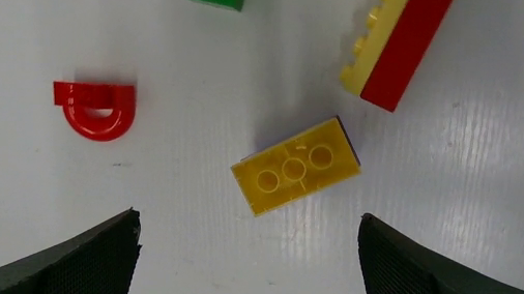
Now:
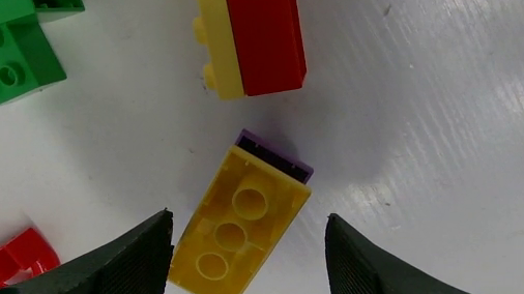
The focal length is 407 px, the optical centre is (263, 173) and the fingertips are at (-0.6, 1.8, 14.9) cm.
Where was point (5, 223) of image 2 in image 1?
[118, 70]
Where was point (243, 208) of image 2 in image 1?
[314, 158]
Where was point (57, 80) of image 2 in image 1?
[237, 9]
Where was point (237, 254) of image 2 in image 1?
[289, 182]
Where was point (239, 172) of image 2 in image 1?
[328, 135]
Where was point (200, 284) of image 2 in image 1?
[251, 188]
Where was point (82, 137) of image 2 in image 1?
[220, 52]
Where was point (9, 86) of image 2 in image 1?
out of view
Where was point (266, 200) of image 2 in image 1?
[331, 161]
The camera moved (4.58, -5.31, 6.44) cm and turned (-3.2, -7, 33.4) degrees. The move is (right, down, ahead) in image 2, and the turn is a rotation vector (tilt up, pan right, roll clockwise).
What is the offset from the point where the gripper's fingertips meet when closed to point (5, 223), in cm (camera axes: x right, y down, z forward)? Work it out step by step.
Same point in image 1: (118, 70)
Lens distortion: small
Without the rotation = (118, 70) rotated by (3.2, 7, -33.4) degrees = (131, 132)
Shift in x = 131 - 5 = 126 px
Pixels from centre = 131 - 263 = -132 px
Depth = (focal length × move right - pixels from centre × move ahead) / shift = (407 × 4.58 - (-132) × 6.44) / 126 = (1864.06 - (-850.08)) / 126 = 2714.14 / 126 = 21.5 cm
Right of the camera ≈ -13.8 cm
Down from the camera ≈ 2.7 cm
From the fingertips = (right, down, depth) - fingertips = (-13.8, 2.7, 21.5) - (-0.6, 1.8, 14.9) = (-13.2, 0.9, 6.6) cm
Between the fingers? no
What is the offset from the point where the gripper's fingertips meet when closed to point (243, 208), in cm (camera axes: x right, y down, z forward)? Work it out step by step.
Same point in image 1: (314, 158)
Lens distortion: small
Without the rotation = (314, 158) rotated by (3.2, 7, -33.4) degrees = (339, 95)
Shift in y = 95 - 208 = -113 px
Pixels from centre = 95 - 173 = -78 px
Depth = (focal length × move down - pixels from centre × move ahead) / shift = (407 × (-5.31) - (-78) × 6.44) / (-113) = (-2161.17 - (-502.32)) / (-113) = -1658.85 / (-113) = 14.7 cm
Right of the camera = (x - centre x) × depth / focal length = (243 - 263) × 14.7 / 407 = -0.7 cm
Down from the camera = (y - centre y) × depth / focal length = (208 - 173) × 14.7 / 407 = 1.3 cm
From the fingertips = (right, down, depth) - fingertips = (-0.7, 1.3, 14.7) - (-0.6, 1.8, 14.9) = (-0.1, -0.5, -0.2) cm
Between the fingers? yes
